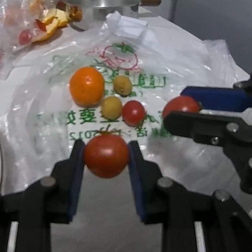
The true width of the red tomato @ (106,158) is 2.7 cm.
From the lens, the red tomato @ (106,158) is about 10.5 cm away.
